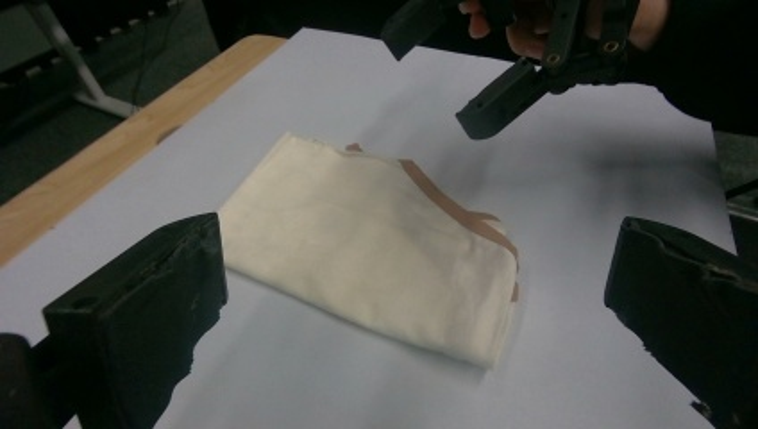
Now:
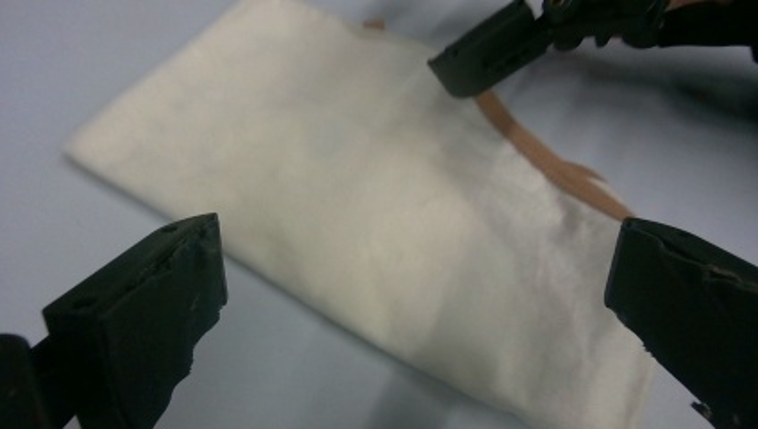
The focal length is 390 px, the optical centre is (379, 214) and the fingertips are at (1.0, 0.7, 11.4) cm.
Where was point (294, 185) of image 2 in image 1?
[315, 248]
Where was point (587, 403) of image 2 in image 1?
[472, 336]
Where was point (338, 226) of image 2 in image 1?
[341, 267]
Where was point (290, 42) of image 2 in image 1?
[304, 167]
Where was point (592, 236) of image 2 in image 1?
[482, 254]
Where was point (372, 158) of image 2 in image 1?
[358, 227]
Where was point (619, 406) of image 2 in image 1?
[489, 335]
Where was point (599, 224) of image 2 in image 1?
[486, 246]
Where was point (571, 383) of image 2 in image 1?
[465, 328]
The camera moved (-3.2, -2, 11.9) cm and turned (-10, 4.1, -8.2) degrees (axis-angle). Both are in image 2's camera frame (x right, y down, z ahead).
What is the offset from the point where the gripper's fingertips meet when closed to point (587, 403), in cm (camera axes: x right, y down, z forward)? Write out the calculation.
In image 1: (472, 336)
Lens distortion: small
With the camera's turn undone = (472, 336) rotated by (10, -4.1, 8.2) degrees = (427, 273)
Shift in x = 427 - 587 = -160 px
Pixels from centre = 427 - 379 = 48 px
Depth = (focal length × move right - pixels from centre × move ahead) / shift = (390 × (-3.2) - 48 × 11.9) / (-160) = (-1248 - 571.2) / (-160) = -1819.2 / (-160) = 11.4 cm
Right of the camera = (x - centre x) × depth / focal length = (587 - 379) × 11.4 / 390 = 6.1 cm
Down from the camera = (y - centre y) × depth / focal length = (403 - 214) × 11.4 / 390 = 5.5 cm
Offset = (right, down, depth) - fingertips = (6.1, 5.5, 11.4) - (1.0, 0.7, 11.4) = (5.1, 4.8, 0.0) cm
Would the fingertips close on that exact spot? no
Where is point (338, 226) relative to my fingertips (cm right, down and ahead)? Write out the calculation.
In image 1: (341, 267)
Lens distortion: small
With the camera's turn undone = (341, 267) rotated by (10, -4.1, 8.2) degrees = (311, 191)
Shift in y = 191 - 226 = -35 px
Pixels from centre = 191 - 214 = -23 px
Depth = (focal length × move down - pixels from centre × move ahead) / shift = (390 × (-2) - (-23) × 11.9) / (-35) = (-780 - (-273.7)) / (-35) = -506.3 / (-35) = 14.5 cm
Right of the camera = (x - centre x) × depth / focal length = (338 - 379) × 14.5 / 390 = -1.5 cm
Down from the camera = (y - centre y) × depth / focal length = (226 - 214) × 14.5 / 390 = 0.4 cm
Offset = (right, down, depth) - fingertips = (-1.5, 0.4, 14.5) - (1.0, 0.7, 11.4) = (-2.5, -0.3, 3.1) cm
Would the fingertips close on that exact spot? no
